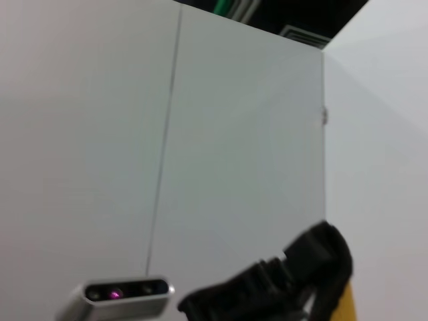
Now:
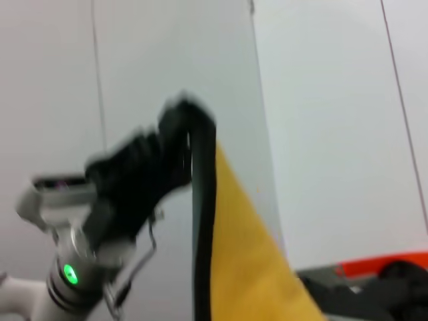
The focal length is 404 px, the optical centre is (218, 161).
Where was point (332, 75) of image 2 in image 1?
[411, 195]
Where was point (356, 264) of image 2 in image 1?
out of view
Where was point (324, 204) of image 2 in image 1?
out of view
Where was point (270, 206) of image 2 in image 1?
out of view
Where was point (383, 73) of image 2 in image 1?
out of view
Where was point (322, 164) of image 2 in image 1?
[392, 294]
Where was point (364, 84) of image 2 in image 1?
out of view
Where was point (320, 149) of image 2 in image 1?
[392, 277]
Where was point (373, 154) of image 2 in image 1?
out of view
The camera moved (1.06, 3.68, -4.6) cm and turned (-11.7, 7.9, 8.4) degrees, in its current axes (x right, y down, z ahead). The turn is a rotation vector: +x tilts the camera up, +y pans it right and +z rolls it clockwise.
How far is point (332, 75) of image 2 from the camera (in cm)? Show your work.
In image 1: (411, 195)
Lens distortion: small
Corrected for the turn = (411, 195) rotated by (11.7, -7.9, -8.4) degrees = (345, 89)
Disparity in y = 89 - 75 = 14 px
Pixels from centre = 89 - 161 = -72 px
Depth = (focal length · move down - pixels from centre · move ahead) / disparity = (404 · 3.68 - (-72) · (-4.6)) / 14 = (1486.72 - 331.2) / 14 = 1155.52 / 14 = 82.5 cm
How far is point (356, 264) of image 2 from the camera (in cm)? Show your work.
In image 1: out of view, so can't triangulate
Depth ≈ 62.5 cm
